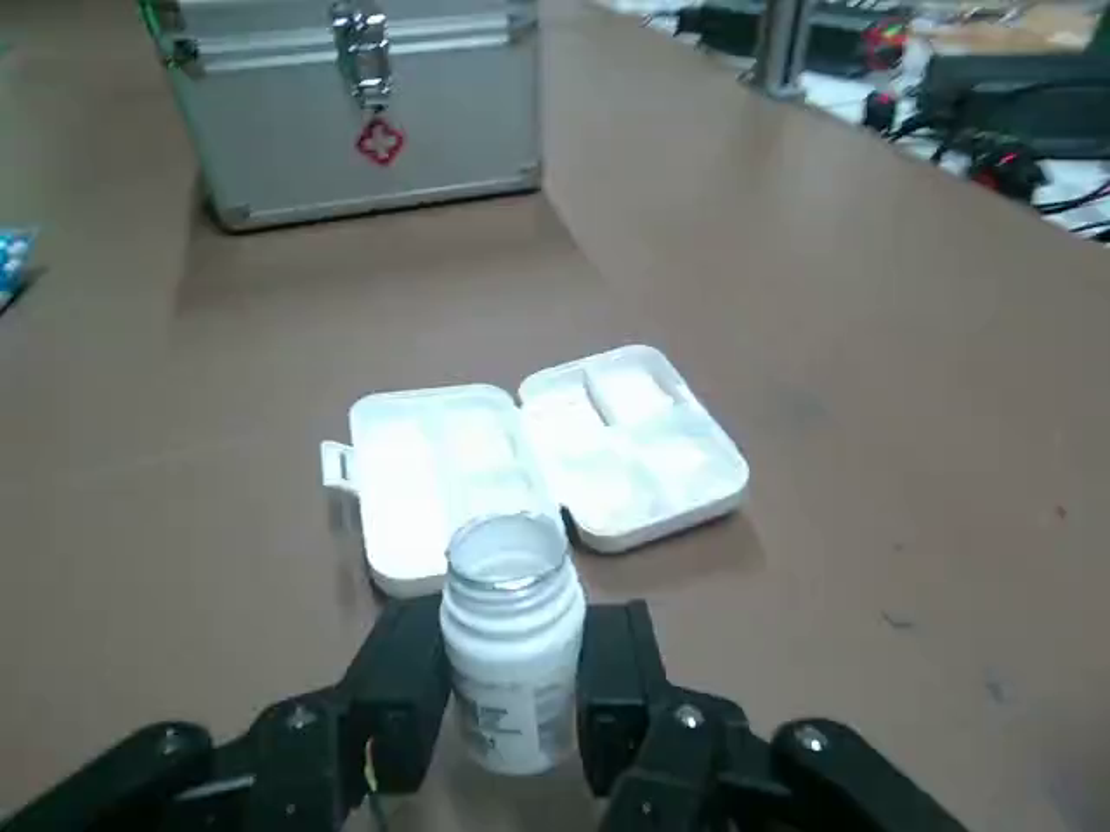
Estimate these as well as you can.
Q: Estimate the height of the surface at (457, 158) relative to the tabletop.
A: roughly 38 mm
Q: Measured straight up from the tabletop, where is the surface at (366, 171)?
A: roughly 36 mm
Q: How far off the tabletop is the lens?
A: roughly 219 mm
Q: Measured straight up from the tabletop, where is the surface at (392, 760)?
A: roughly 102 mm
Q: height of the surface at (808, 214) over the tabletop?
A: roughly 0 mm
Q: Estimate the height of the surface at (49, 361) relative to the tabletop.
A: roughly 0 mm
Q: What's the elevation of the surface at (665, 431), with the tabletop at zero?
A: roughly 20 mm
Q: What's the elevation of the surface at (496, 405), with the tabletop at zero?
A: roughly 16 mm
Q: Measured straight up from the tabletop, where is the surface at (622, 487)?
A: roughly 17 mm
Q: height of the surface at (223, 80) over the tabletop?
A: roughly 106 mm
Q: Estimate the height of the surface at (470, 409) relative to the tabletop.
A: roughly 16 mm
